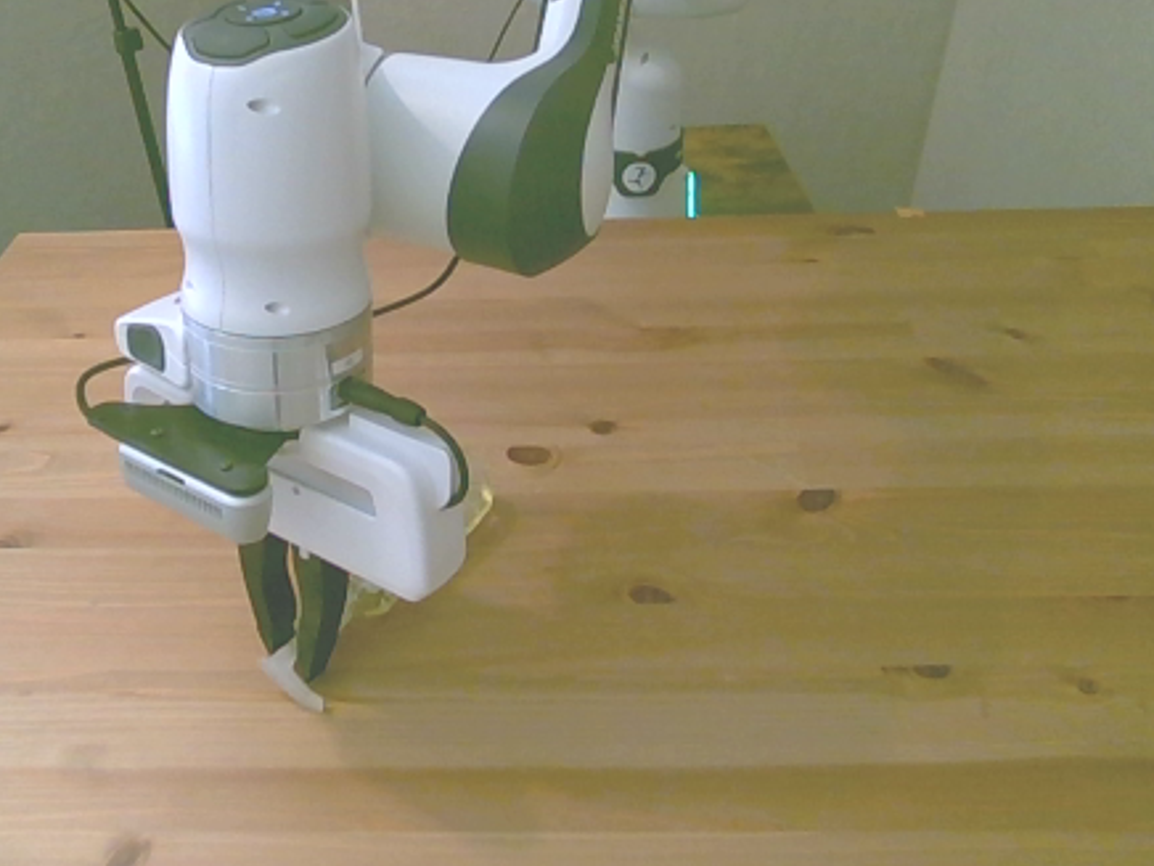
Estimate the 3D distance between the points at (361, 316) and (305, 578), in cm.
14.9
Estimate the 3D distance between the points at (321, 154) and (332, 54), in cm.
4.1
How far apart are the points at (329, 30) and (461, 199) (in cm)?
9.7
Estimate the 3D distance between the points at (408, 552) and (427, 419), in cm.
6.1
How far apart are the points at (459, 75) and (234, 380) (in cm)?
17.3
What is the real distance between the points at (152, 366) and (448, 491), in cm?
16.2
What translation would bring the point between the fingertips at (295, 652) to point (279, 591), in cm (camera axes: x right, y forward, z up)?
-0.7, -1.0, 3.7
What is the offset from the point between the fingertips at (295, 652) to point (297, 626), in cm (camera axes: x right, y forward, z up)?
0.7, -3.1, 2.4
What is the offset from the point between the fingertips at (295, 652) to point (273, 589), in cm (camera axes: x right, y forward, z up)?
-0.9, -1.5, 3.9
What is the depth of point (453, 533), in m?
0.48
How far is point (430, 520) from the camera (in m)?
0.46
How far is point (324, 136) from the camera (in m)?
0.42
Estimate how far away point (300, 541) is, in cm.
51.9
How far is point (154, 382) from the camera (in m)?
0.53
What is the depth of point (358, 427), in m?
0.47
